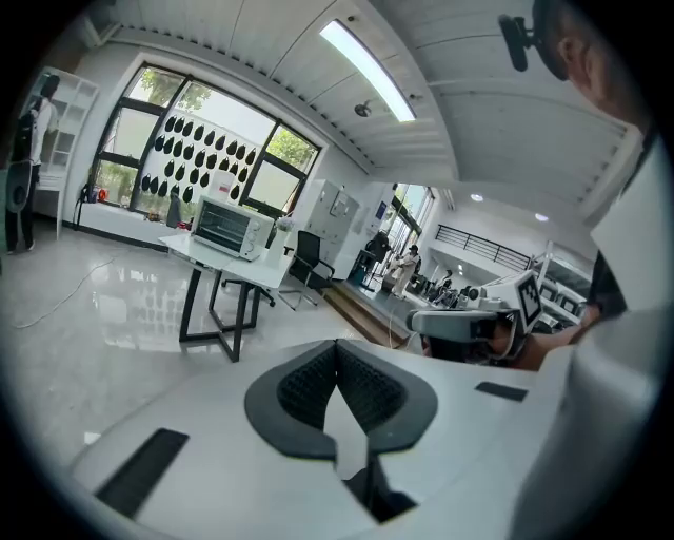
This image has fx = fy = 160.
(1) So how far away from us is the white table at (245,271) in this picture?
Solution: 74.5 centimetres
(2) 34 centimetres — is the silver toaster oven closer than that to the camera? (yes/no)
Solution: no
(3) Find which of point (338,261) and point (263,252) lies farther from the camera.
Solution: point (338,261)
(4) Compute the depth of point (228,273) in camera coordinates.
Solution: 66.5 centimetres
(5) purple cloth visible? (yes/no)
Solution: no
